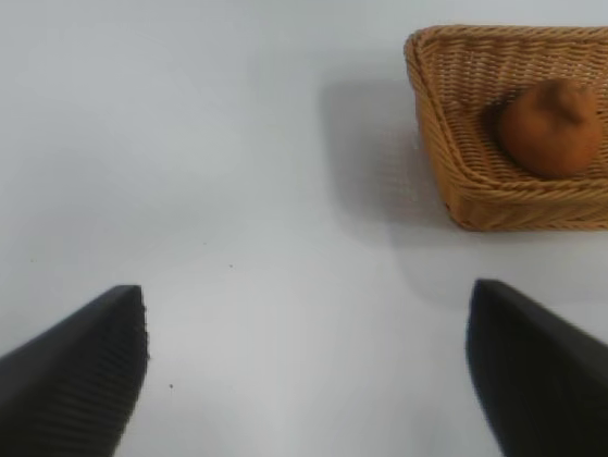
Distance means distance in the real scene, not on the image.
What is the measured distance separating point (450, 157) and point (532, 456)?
0.316m

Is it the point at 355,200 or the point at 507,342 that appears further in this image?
the point at 355,200

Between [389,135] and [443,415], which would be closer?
[443,415]

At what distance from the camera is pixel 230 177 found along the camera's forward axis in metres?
0.480

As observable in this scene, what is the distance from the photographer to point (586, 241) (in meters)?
0.463

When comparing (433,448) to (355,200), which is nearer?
(433,448)

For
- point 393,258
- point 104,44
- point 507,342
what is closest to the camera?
point 507,342

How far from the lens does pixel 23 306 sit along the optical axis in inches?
15.70

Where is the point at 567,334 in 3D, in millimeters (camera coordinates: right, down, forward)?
(44, 18, 94)

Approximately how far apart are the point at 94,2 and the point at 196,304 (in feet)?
1.301

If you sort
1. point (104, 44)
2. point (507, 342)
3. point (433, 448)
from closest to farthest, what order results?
point (507, 342), point (433, 448), point (104, 44)

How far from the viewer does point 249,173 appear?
0.484m

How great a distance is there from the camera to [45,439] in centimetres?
8.3

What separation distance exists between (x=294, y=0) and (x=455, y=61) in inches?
9.31

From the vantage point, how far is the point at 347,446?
35.6 centimetres

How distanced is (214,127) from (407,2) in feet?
1.001

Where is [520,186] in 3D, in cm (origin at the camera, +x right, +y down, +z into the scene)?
(14.5, -2.8, 37.3)

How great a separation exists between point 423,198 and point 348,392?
7.24 inches

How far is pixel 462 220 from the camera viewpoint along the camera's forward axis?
42.6 cm

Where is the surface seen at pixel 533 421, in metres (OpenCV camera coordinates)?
(0.039, 0.033, 0.097)

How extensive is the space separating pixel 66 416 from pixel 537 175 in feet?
1.547

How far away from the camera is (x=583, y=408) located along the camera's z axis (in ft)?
0.262

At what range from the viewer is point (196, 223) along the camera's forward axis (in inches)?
17.70
